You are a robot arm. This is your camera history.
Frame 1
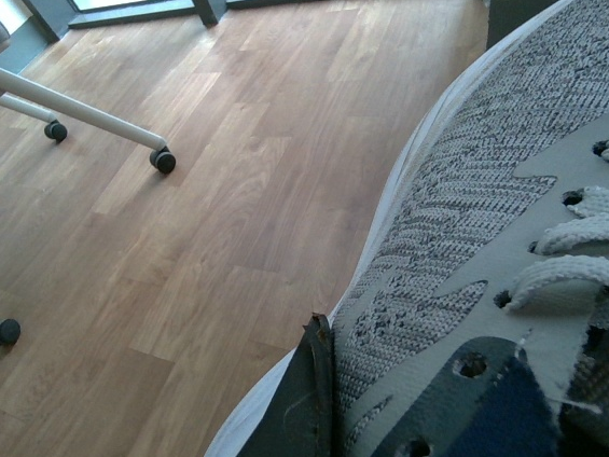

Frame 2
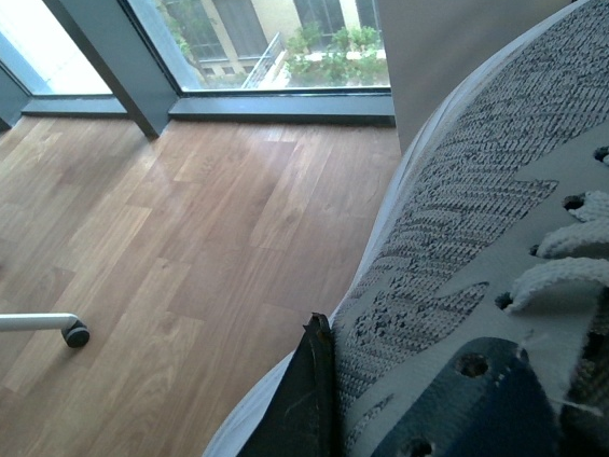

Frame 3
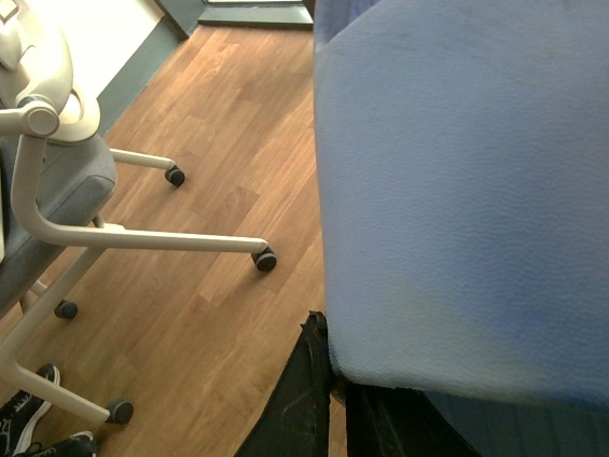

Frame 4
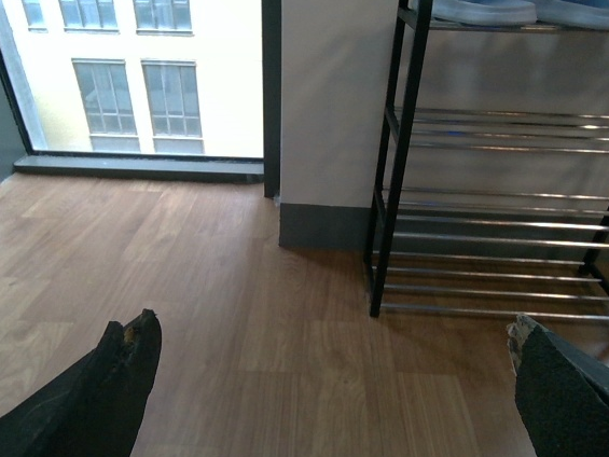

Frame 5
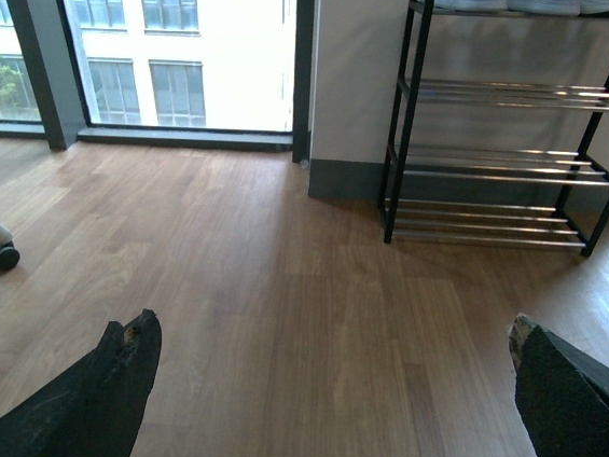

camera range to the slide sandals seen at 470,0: 0.798 m
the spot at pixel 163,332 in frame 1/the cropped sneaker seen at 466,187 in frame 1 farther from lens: the spot at pixel 163,332 in frame 1
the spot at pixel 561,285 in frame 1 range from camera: 0.072 m
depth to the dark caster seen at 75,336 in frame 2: 0.916 m
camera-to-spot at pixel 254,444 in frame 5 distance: 0.611 m
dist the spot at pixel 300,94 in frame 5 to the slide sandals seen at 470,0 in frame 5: 0.660 m
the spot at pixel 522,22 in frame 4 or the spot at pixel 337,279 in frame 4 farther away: the spot at pixel 337,279 in frame 4
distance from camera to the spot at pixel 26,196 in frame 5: 1.193 m
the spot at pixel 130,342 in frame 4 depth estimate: 0.085 m
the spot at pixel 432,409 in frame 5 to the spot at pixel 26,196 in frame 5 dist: 1.180 m
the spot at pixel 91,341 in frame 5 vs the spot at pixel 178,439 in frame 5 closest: the spot at pixel 178,439 in frame 5
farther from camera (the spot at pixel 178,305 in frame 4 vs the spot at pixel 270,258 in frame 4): the spot at pixel 270,258 in frame 4
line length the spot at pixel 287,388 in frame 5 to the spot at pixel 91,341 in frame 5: 0.365 m
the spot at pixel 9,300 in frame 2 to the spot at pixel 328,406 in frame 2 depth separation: 1.029 m
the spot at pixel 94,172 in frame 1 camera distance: 1.135 m
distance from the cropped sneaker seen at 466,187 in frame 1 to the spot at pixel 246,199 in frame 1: 0.797 m
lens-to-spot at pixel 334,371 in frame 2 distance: 0.085 m
